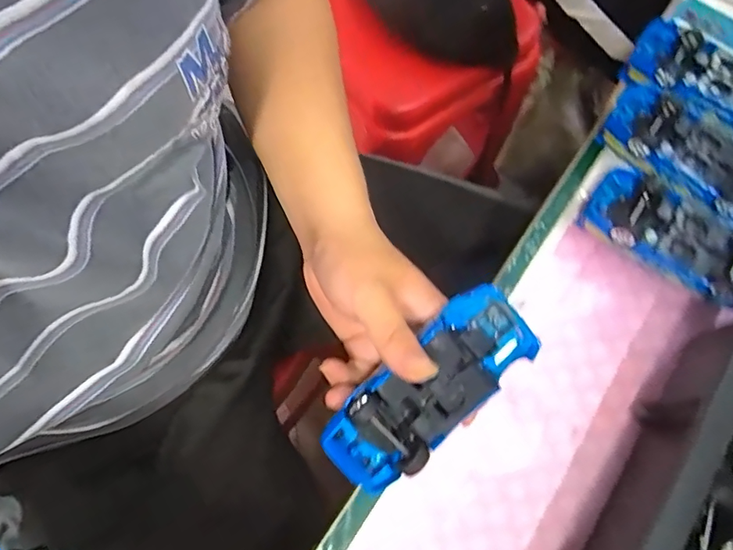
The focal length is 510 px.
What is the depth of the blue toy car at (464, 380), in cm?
29.0
